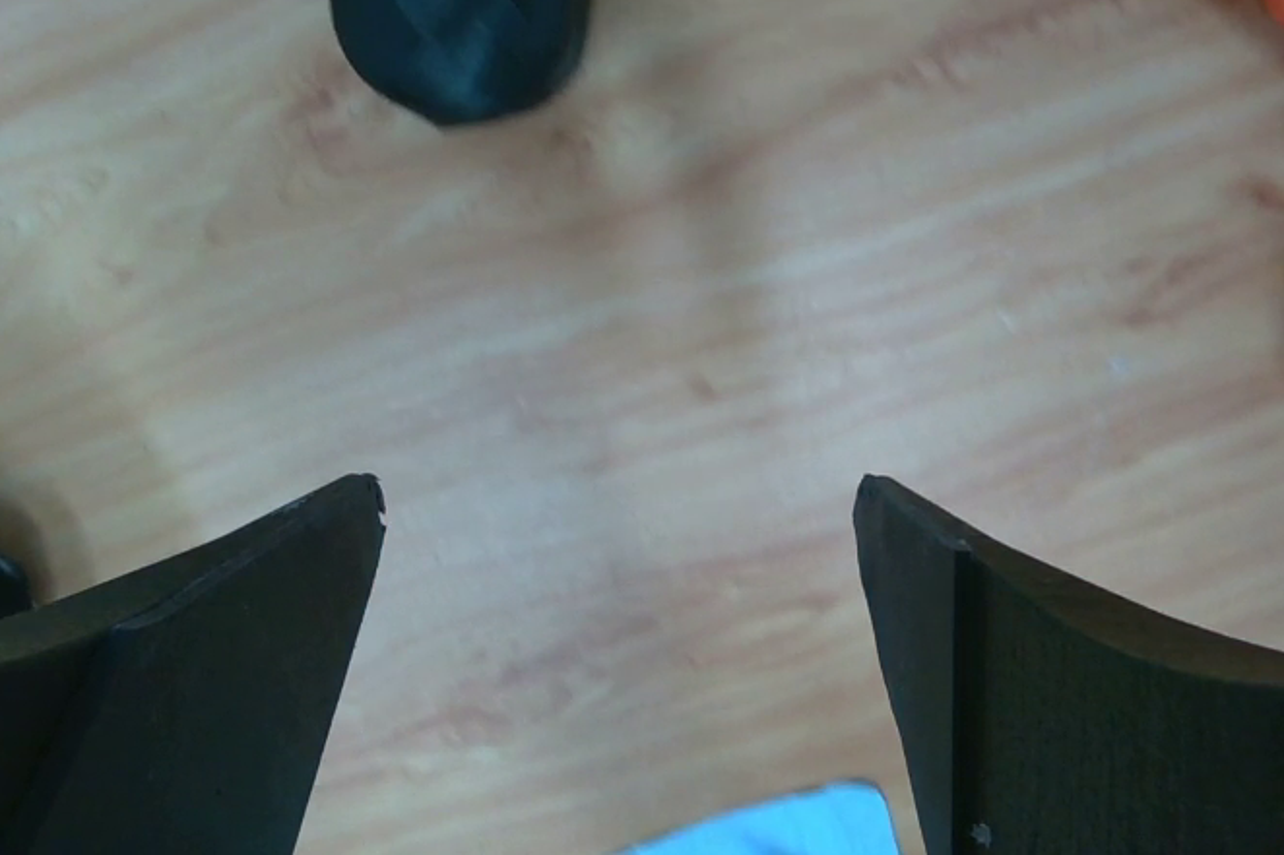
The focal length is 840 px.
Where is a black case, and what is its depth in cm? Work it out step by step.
Pixel: (458, 2)
Opposite edges: (334, 27), (588, 27)
Apparent size = 588 - 334 = 254 px
Real size ~ 5.8 cm
Depth = focal length * real size / apparent size = 840 * 5.8 / 254 = 19.2 cm
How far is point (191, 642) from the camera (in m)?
0.09
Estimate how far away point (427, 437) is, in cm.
24.7
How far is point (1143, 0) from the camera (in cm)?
21.3
